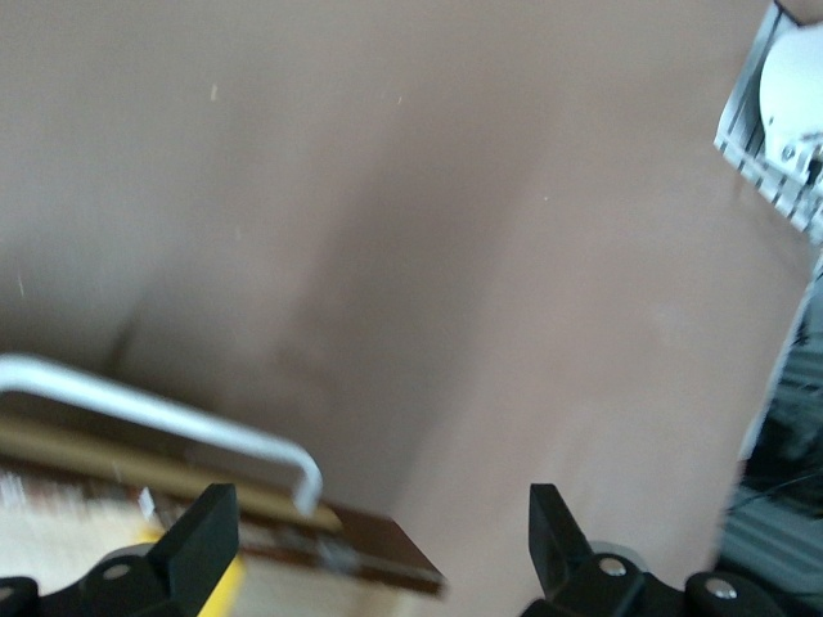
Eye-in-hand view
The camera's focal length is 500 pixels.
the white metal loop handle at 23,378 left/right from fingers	0.246m left
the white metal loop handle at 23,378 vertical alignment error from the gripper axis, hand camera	0.006m up
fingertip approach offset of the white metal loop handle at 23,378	0.159m
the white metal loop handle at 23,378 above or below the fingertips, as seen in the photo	above
